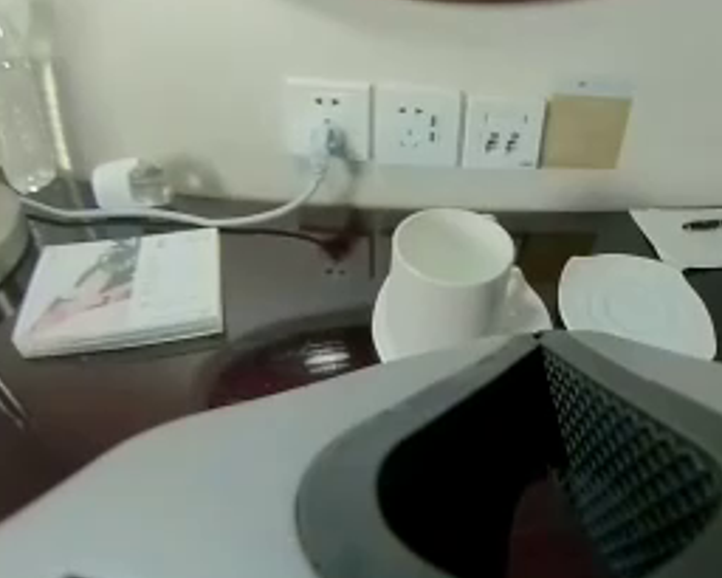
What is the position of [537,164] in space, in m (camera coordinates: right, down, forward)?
(0.196, -0.135, 0.446)

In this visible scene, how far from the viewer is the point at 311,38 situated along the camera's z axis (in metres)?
0.391

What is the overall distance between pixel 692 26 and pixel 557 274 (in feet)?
1.056

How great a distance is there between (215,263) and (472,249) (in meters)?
0.237

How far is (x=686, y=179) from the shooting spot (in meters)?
0.430

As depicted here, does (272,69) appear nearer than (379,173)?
Yes

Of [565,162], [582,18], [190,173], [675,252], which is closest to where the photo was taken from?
[582,18]

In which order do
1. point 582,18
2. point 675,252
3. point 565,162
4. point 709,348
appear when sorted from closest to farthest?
1. point 709,348
2. point 582,18
3. point 675,252
4. point 565,162

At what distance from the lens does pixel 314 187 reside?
45.8cm

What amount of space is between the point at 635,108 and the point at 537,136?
0.126m

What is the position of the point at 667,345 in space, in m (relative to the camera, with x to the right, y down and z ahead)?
(0.243, 0.067, 0.310)

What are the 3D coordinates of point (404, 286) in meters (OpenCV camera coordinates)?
(0.029, -0.001, 0.300)

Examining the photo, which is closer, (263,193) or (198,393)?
(198,393)

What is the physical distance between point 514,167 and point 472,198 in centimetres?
6.5

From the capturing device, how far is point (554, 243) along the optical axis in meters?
0.437

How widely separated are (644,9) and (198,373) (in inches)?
20.85

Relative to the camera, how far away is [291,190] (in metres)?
0.514

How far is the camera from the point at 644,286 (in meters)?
0.360

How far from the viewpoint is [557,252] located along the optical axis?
16.77 inches

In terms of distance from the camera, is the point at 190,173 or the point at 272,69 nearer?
the point at 272,69

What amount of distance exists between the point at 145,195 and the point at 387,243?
0.874 feet

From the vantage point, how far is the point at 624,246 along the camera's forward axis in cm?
41.8

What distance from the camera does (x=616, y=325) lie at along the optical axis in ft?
1.103
